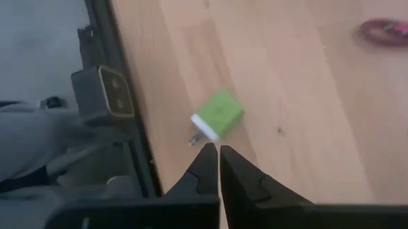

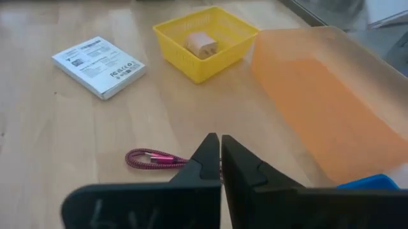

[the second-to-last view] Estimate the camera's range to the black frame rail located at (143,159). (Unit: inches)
Looks like 8.3 in.
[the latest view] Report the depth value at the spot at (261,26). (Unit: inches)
About 19.4 in from the camera.
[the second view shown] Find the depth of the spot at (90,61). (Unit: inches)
About 12.3 in from the camera.
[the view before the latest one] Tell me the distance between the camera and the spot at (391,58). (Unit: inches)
8.4 in or so.
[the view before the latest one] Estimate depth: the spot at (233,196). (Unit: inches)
3.0 in.
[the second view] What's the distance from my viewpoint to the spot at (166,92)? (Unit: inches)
Looks like 12.4 in.
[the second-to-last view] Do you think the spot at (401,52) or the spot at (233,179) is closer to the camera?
The spot at (233,179) is in front.
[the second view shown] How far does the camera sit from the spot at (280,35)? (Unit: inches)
About 14.3 in.
